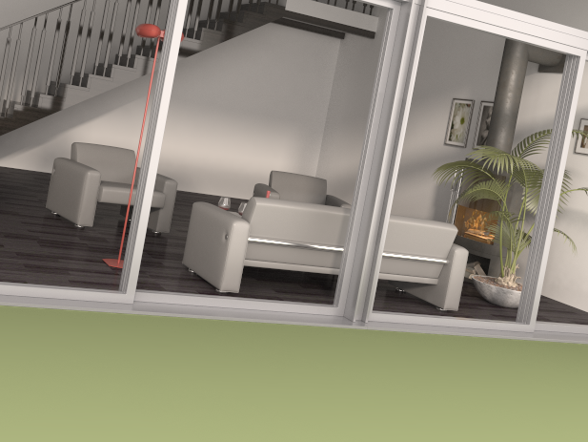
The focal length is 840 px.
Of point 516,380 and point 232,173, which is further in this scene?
point 232,173

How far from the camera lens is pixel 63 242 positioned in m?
6.75

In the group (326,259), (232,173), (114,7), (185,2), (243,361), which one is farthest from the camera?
(232,173)

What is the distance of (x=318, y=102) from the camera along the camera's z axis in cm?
1306

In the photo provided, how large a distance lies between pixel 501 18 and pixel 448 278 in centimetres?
209

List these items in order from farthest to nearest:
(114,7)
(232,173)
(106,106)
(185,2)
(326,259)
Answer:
1. (232,173)
2. (106,106)
3. (114,7)
4. (326,259)
5. (185,2)

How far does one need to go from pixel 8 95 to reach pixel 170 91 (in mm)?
5767

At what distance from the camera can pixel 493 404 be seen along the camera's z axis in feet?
15.2

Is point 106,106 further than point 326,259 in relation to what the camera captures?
Yes

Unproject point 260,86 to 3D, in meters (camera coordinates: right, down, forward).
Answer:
(-0.50, -2.02, 12.57)

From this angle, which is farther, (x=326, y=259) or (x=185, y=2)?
(x=326, y=259)

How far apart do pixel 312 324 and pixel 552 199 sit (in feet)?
7.39

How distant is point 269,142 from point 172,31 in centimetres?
785

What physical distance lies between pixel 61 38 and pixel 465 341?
746 cm

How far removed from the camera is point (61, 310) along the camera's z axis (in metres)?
4.80

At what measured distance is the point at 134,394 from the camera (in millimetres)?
3721

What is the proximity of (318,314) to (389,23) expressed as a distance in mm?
2048

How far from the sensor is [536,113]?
912cm

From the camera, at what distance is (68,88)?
1034cm

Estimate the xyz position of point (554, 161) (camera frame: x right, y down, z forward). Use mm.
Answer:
(2004, -459, 6560)

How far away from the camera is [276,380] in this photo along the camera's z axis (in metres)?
4.31

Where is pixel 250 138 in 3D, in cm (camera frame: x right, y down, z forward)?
(-66, -123, 1266)

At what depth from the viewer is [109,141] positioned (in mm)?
11705
